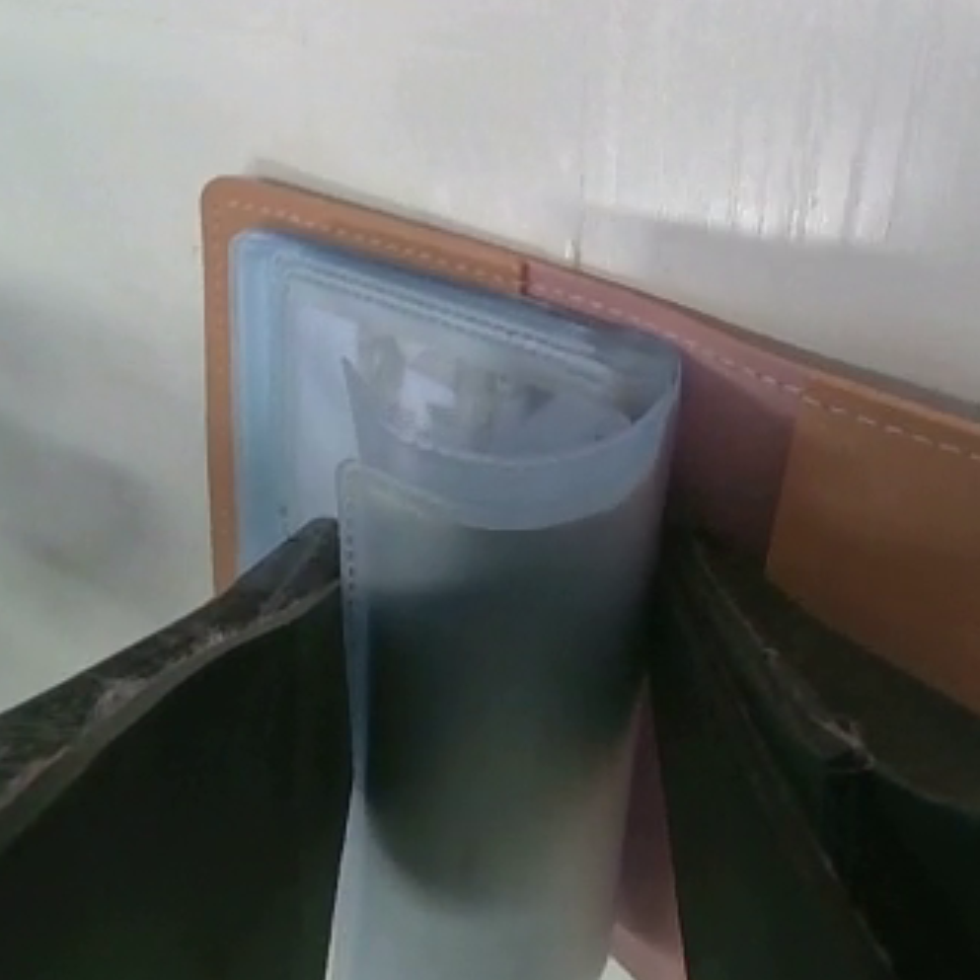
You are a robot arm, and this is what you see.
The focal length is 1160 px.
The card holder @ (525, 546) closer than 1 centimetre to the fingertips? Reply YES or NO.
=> NO
